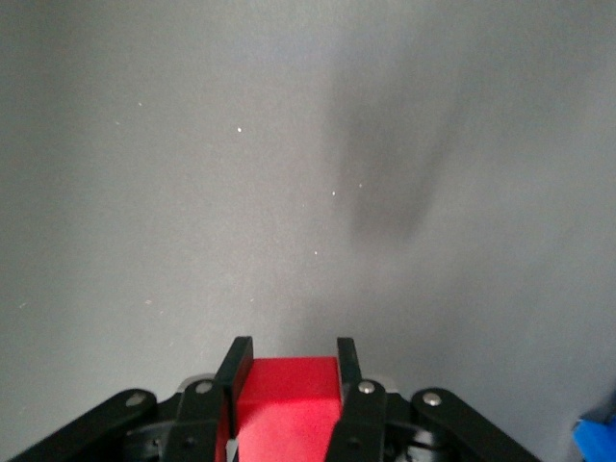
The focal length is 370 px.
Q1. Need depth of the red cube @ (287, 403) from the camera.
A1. roughly 4.6 in

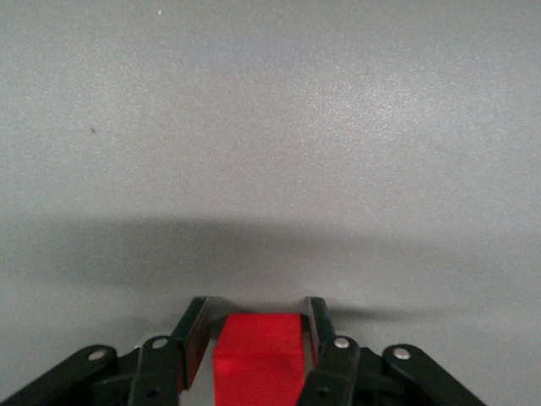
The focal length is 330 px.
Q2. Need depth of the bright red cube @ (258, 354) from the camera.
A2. roughly 4.7 in

